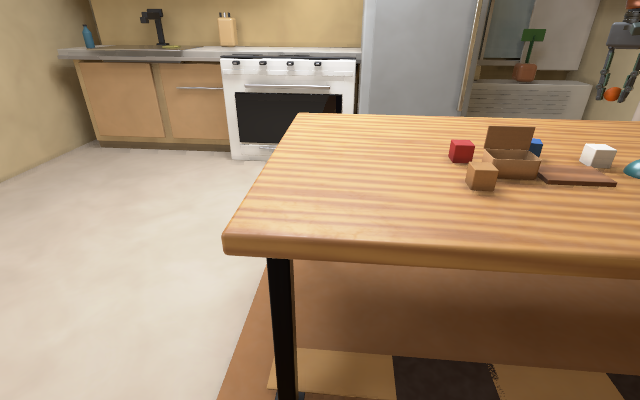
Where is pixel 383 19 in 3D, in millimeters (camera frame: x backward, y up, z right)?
(-2403, 1252, 440)

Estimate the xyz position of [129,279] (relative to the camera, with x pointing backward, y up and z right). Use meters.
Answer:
(-1.742, -0.400, -0.958)

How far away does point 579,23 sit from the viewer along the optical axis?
3.13m

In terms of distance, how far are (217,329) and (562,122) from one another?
175.7cm

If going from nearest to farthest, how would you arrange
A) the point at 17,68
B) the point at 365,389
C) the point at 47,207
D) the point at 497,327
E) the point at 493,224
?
1. the point at 493,224
2. the point at 365,389
3. the point at 497,327
4. the point at 47,207
5. the point at 17,68

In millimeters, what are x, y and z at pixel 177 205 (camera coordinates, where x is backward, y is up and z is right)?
(-2437, -39, -1002)

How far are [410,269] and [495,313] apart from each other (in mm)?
431

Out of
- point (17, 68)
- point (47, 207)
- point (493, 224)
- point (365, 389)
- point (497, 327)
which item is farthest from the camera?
point (17, 68)

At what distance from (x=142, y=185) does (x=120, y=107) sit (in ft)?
3.42

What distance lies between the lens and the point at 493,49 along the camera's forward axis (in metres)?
3.36

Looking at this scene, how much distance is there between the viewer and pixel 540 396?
3.900 feet

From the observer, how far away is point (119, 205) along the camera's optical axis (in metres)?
2.43

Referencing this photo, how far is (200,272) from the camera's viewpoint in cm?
179.2

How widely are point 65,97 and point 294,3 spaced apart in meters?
2.38

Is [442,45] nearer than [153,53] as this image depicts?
Yes

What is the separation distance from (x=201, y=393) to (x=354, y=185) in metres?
0.92

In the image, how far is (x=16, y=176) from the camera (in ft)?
9.44

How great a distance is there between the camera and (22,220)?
2.25 metres

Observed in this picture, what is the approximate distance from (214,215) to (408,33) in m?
1.84

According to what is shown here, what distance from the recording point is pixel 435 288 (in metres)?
1.68

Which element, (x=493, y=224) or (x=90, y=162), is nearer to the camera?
(x=493, y=224)

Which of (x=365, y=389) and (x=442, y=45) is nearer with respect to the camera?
(x=365, y=389)

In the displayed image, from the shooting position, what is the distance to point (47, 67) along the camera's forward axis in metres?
3.14
